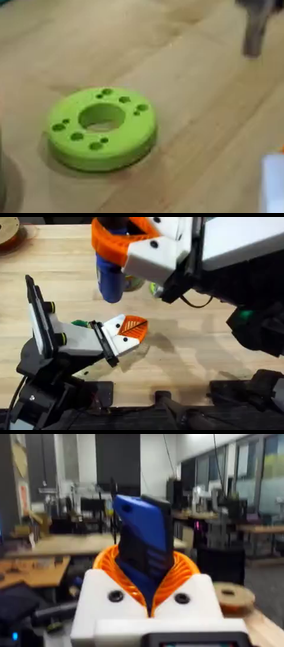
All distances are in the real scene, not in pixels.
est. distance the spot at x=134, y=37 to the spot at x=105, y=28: 4 centimetres
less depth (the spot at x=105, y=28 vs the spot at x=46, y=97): the spot at x=46, y=97
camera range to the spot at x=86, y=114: 42 centimetres
